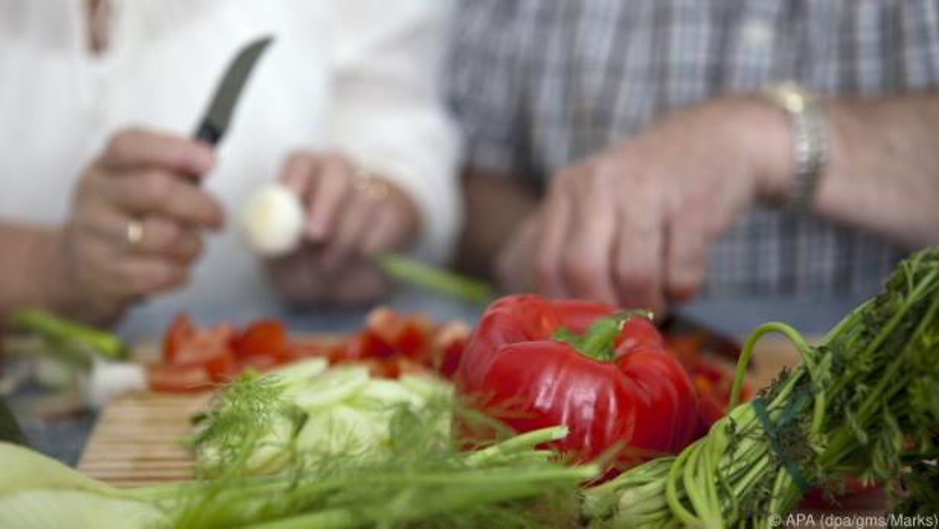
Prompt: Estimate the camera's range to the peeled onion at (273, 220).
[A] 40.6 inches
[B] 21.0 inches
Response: [A]

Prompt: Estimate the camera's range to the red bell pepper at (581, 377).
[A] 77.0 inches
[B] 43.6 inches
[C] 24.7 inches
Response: [C]

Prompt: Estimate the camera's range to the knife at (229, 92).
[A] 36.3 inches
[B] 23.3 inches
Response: [A]

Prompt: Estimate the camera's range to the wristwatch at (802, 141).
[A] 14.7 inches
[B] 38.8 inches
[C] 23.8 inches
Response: [B]

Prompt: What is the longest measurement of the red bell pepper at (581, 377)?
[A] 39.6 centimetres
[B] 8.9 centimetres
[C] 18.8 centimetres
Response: [B]

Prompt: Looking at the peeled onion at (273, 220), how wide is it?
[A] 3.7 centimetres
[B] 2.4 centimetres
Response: [A]

